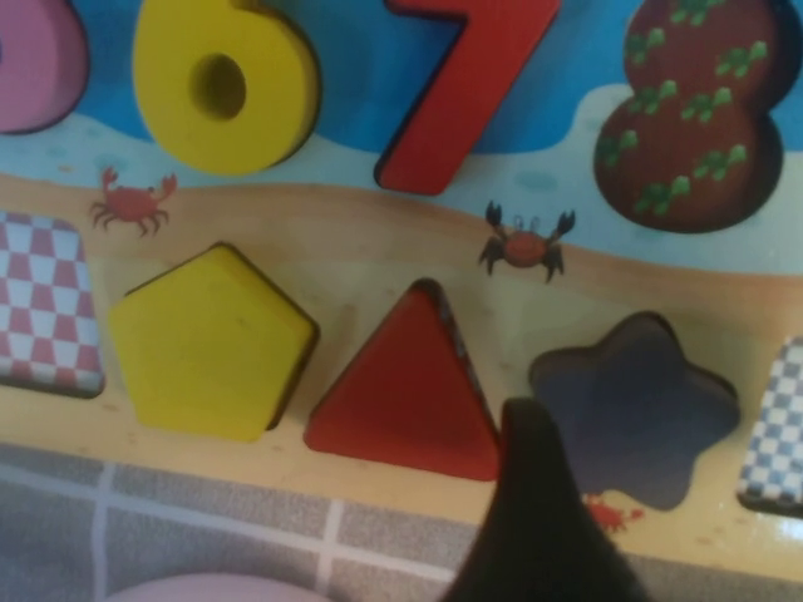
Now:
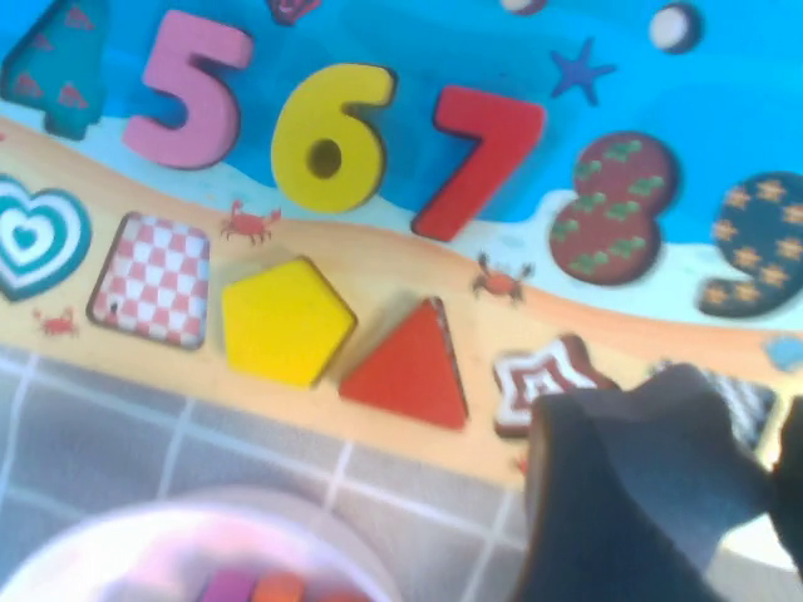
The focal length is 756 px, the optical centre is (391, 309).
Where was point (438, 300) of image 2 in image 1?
[434, 284]
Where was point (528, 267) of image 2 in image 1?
[567, 218]
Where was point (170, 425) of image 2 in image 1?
[87, 497]
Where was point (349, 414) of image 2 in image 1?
[327, 461]
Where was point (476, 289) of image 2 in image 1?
[489, 261]
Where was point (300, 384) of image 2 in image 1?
[244, 437]
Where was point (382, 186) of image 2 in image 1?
[320, 119]
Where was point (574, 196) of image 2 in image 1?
[626, 92]
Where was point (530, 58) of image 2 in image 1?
out of view
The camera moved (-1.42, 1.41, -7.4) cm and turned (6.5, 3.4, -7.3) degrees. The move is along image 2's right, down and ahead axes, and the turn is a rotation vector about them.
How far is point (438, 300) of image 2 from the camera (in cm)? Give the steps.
Match in image 1: (434, 284)
Lens distortion: small
Corrected for the turn = (434, 284) rotated by (-6.5, -3.4, 7.3) degrees = (387, 372)
Parallax in y = 372 − 300 = 72 px
Pixels from centre = 372 − 309 = 63 px
Depth = (focal length × move down − pixels from centre × move ahead) ÷ parallax = (756 × 1.41 − 63 × (-7.4)) ÷ 72 = (1065.96 − (-466.2)) ÷ 72 = 1532.16 ÷ 72 = 21.3 cm
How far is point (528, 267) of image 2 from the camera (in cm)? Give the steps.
Match in image 1: (567, 218)
Lens distortion: small
Corrected for the turn = (567, 218) rotated by (-6.5, -3.4, 7.3) degrees = (524, 324)
Parallax in y = 324 − 267 = 57 px
Pixels from centre = 324 − 309 = 15 px
Depth = (focal length × move down − pixels from centre × move ahead) ÷ parallax = (756 × 1.41 − 15 × (-7.4)) ÷ 57 = (1065.96 − (-111)) ÷ 57 = 1176.96 ÷ 57 = 20.6 cm
